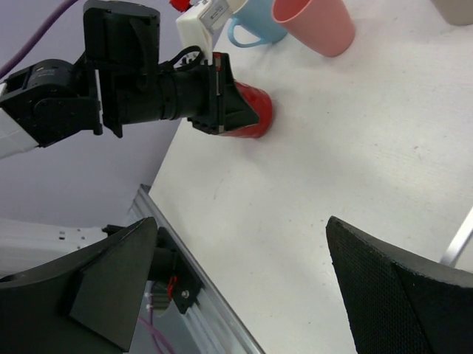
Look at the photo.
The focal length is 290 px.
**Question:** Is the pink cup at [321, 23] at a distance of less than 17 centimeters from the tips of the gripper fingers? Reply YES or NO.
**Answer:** NO.

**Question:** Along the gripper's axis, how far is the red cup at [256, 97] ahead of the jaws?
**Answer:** 30.4 centimeters.

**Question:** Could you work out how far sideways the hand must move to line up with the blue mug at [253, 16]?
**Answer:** Right by 1.9 centimeters.

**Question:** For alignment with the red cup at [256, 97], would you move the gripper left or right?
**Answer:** Right.

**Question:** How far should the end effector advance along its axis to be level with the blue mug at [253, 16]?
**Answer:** 42.4 centimeters.

